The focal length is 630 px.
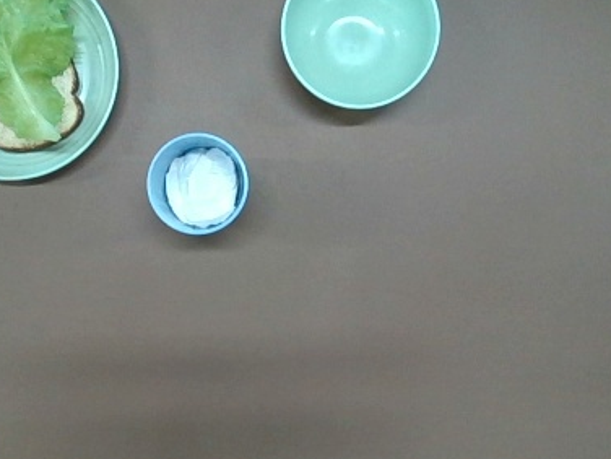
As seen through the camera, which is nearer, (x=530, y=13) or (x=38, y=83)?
(x=38, y=83)

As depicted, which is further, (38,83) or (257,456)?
(257,456)

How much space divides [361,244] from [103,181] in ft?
0.823

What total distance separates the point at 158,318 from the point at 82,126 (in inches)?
7.57

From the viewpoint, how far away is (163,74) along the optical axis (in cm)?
58.3

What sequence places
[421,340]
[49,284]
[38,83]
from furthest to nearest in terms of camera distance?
[421,340] > [49,284] > [38,83]

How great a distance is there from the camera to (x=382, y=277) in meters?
0.608

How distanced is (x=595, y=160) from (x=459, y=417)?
0.277 meters

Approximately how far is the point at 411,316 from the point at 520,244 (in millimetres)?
124

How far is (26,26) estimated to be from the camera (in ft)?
1.738

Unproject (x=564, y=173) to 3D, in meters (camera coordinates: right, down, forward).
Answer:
(0.244, -0.052, 0.623)

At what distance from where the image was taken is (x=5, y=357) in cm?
57.3

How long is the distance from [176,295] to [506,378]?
0.328 m

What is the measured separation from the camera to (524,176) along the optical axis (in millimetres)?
619

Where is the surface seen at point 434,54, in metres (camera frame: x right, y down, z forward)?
(0.119, -0.162, 0.606)

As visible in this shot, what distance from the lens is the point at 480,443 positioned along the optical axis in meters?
0.623

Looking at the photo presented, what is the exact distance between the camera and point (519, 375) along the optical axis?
2.050 feet

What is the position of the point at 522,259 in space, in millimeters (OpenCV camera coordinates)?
(206, 29, 621)

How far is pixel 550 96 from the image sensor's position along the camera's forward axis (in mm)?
620

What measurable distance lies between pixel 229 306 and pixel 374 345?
14.4cm

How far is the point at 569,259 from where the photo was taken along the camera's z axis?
626 mm

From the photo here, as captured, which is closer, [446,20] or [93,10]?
[93,10]

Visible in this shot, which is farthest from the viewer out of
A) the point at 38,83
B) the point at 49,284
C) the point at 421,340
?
the point at 421,340
